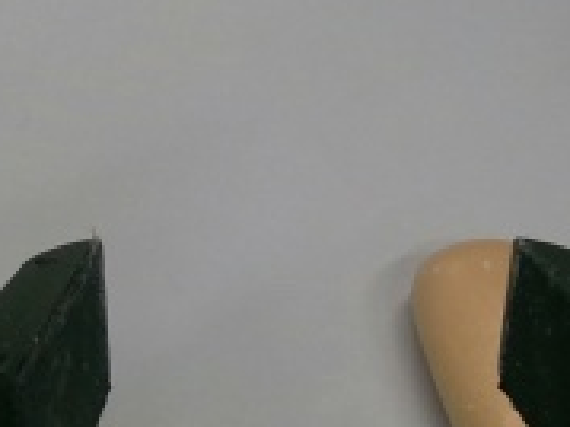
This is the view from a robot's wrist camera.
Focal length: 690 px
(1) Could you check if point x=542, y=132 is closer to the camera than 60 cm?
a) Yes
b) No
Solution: a) Yes
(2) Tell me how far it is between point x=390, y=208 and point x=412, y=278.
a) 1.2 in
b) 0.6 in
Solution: a) 1.2 in
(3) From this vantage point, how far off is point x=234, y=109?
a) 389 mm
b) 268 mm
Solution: b) 268 mm
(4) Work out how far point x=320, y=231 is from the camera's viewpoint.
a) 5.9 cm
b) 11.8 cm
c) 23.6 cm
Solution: c) 23.6 cm
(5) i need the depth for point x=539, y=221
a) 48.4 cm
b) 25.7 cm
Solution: b) 25.7 cm
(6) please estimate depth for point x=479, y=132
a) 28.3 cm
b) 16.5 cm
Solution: a) 28.3 cm
